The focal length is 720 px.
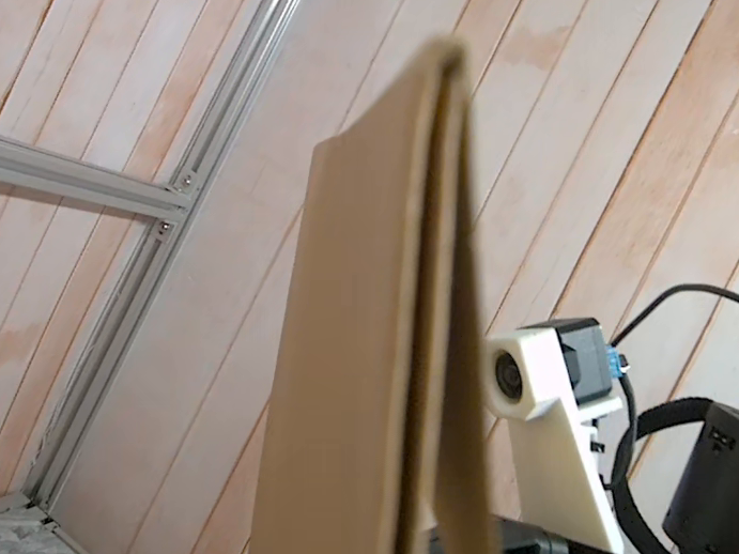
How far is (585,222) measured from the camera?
785 millimetres

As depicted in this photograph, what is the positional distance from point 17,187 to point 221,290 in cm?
27.2

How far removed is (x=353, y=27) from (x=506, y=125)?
0.217m

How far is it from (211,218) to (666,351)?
0.534 m

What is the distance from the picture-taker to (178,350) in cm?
87.8

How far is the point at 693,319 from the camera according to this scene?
2.477 ft

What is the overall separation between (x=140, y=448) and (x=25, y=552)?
0.158 metres

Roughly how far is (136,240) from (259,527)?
0.776 m

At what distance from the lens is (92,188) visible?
72.4cm

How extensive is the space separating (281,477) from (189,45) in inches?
28.72

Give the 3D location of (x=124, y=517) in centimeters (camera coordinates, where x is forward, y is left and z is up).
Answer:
(88.0, 29.3, -26.5)

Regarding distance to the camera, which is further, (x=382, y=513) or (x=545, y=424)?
(x=545, y=424)

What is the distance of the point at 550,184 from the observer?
0.794 m

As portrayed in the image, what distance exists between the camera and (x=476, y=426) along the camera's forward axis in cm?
10.1

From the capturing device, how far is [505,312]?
80.1 centimetres

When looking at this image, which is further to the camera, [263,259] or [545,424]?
[263,259]

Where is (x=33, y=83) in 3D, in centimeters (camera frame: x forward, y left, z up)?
(62.6, 30.1, 16.2)

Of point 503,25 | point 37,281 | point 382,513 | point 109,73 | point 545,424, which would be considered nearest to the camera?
point 382,513

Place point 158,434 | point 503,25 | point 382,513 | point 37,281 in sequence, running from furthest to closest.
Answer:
point 158,434, point 503,25, point 37,281, point 382,513

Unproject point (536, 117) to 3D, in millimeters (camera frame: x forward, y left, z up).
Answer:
(800, -187, 170)

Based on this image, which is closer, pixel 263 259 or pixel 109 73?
pixel 109 73

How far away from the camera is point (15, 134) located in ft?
2.078

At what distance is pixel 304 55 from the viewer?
0.860m
